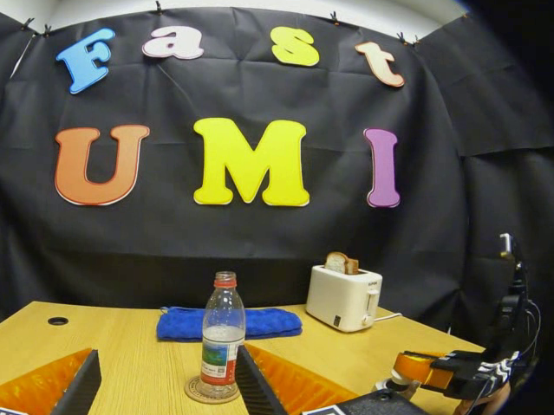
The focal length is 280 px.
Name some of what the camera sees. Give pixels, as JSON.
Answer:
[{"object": "water bottle", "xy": [222, 336]}]

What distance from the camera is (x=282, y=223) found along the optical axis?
790 millimetres

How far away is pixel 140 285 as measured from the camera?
0.65m

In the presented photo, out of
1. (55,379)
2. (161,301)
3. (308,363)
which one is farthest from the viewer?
(161,301)

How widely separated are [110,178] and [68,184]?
130 mm

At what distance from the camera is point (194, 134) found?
764 mm

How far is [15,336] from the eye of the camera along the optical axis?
0.29 metres

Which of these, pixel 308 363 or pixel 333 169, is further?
pixel 333 169

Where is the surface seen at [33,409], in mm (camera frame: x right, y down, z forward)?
(-81, 88, 43)

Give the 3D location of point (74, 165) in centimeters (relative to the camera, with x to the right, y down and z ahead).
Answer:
(-57.1, -15.9, 63.0)

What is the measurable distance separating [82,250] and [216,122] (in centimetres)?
58.4

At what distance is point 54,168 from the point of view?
0.60 meters

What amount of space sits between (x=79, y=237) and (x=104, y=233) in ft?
0.26

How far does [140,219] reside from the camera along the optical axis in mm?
673

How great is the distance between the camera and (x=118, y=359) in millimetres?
347

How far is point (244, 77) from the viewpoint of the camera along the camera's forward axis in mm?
848

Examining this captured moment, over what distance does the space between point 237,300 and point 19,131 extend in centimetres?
89.1

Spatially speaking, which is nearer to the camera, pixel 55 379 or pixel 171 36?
pixel 55 379
